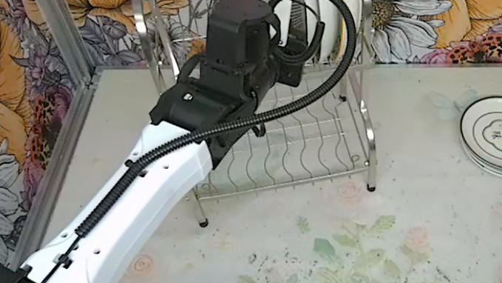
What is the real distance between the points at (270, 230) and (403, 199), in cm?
24.6
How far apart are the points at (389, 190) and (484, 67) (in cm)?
42.8
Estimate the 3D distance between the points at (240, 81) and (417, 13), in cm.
68.1
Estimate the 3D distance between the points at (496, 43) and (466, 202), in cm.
40.6
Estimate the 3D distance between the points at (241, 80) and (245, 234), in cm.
47.7
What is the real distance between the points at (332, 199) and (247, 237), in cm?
16.8
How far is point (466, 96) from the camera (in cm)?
119.5
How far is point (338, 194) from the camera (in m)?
1.036
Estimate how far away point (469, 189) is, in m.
1.050
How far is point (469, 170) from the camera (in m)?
1.066
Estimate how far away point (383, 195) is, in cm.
103.4
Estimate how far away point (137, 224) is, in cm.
48.7
